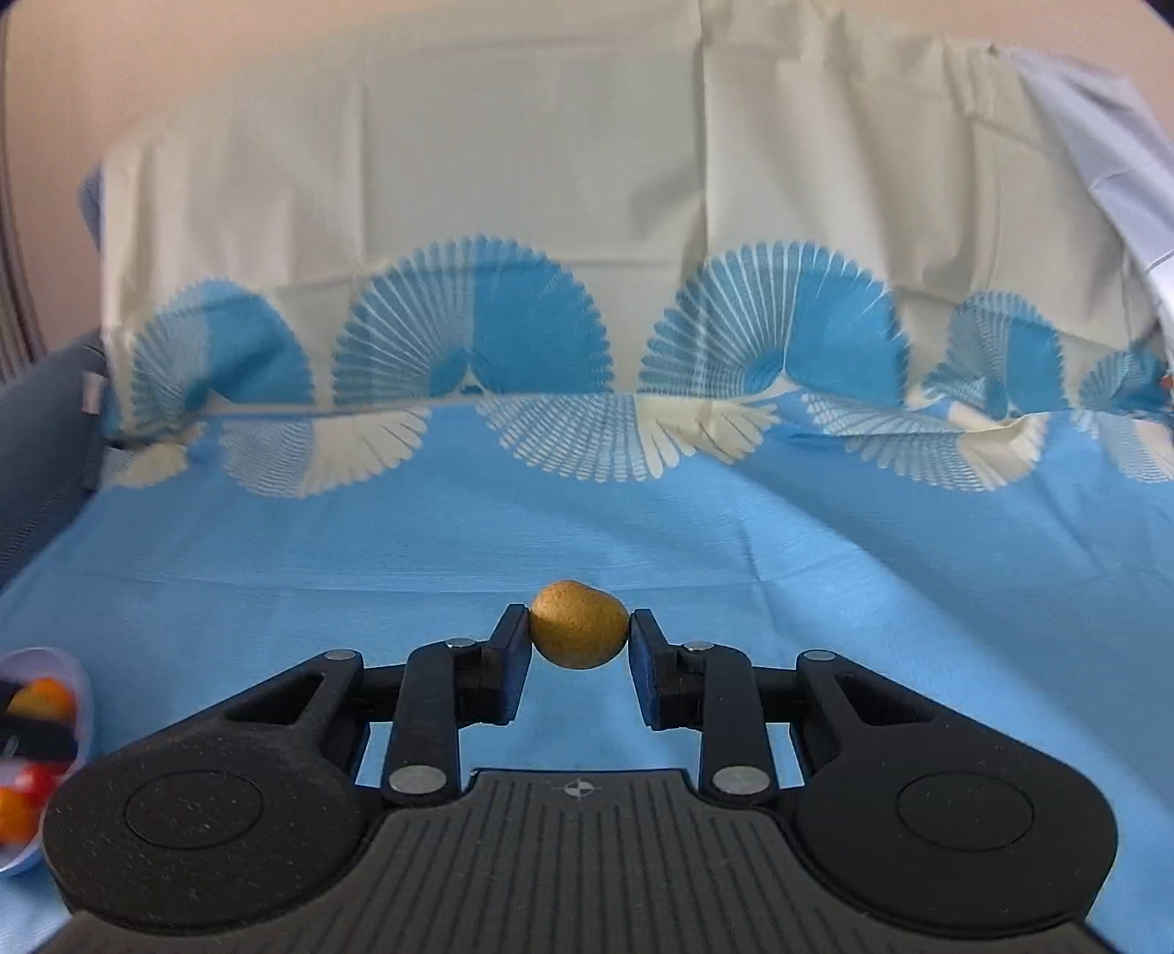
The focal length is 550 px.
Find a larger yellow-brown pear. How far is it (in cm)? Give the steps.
Position in the image: (577, 624)
Edge pixels: (530, 609), (623, 645)
Span in the image = √((623 - 530)² + (645 - 609)²) = 100 px
Actual span ≈ 2.4 cm
Distance = focal length × actual span / span in the image = 550 × 2.4 / 100 = 13.2 cm
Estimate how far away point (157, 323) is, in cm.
44.7
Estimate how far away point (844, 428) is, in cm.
41.4
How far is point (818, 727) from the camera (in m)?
0.073
